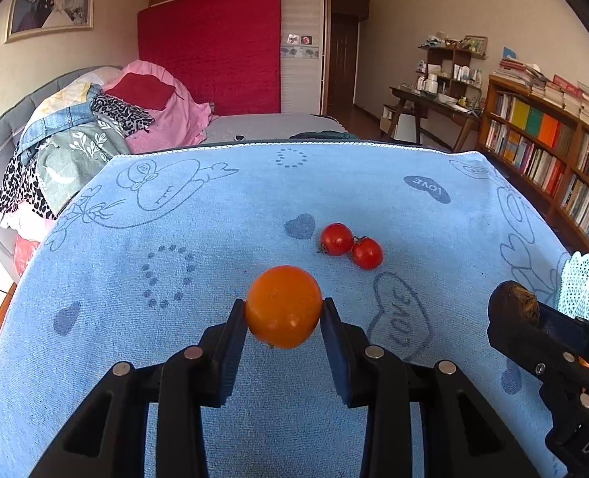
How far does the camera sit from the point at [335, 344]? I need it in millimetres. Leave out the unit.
89

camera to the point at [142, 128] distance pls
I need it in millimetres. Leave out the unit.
892

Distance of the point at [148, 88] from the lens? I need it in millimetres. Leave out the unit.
1215

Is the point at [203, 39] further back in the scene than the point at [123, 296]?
Yes

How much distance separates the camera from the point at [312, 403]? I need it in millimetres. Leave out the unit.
125

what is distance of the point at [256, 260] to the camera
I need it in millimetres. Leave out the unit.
204

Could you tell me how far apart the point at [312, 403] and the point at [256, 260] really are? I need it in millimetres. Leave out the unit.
121

